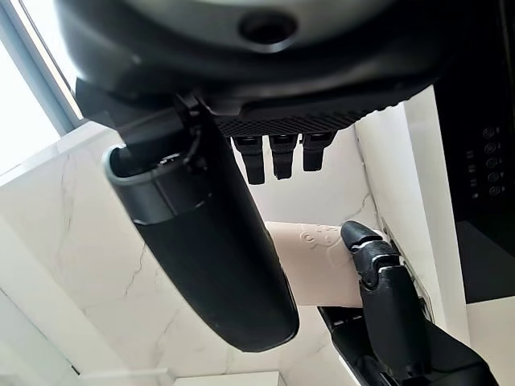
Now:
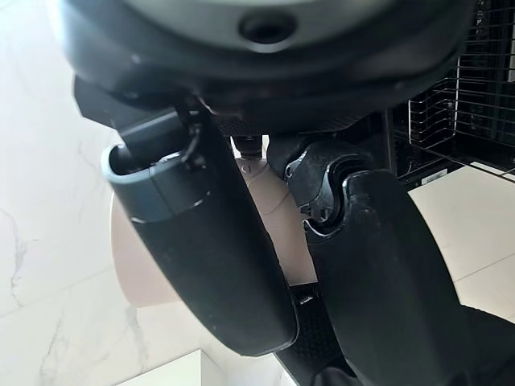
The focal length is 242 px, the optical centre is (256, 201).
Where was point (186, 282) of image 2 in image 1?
on the gripper
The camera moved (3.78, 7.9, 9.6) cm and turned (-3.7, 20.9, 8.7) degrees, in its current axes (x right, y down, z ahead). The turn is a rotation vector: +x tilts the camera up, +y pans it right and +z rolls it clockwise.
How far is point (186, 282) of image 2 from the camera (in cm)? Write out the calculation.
Match in image 1: it moves with the camera, so can't triangulate
Depth: about 6.9 cm
